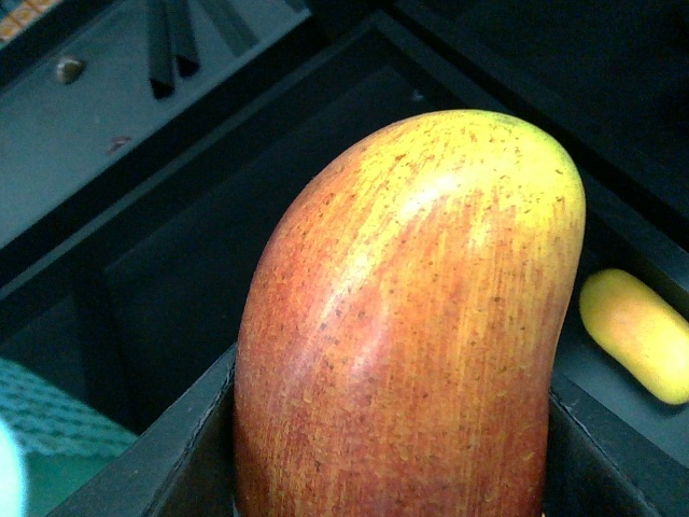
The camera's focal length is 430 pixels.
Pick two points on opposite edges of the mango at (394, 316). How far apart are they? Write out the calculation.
Real span ~ 5.3 cm
Edge pixels: (247, 303), (559, 331)
Span in pixels = sqrt((559 - 247)**2 + (331 - 303)**2) = 313 px
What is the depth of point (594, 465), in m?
0.07
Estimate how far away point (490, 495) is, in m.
0.06
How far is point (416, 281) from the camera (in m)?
0.06
